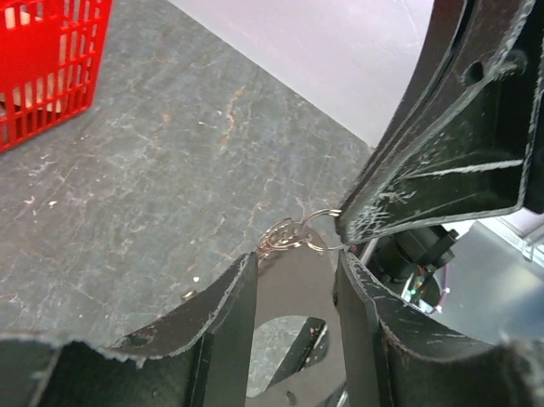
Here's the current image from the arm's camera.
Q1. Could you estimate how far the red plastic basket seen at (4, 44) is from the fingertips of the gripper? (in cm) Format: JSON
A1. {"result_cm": 42.5}

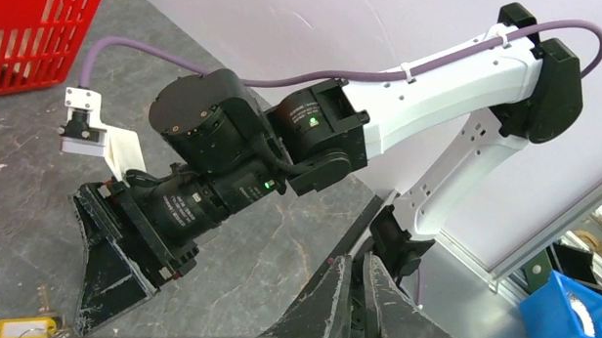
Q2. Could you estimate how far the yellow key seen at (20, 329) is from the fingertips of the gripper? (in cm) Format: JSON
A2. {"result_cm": 39.0}

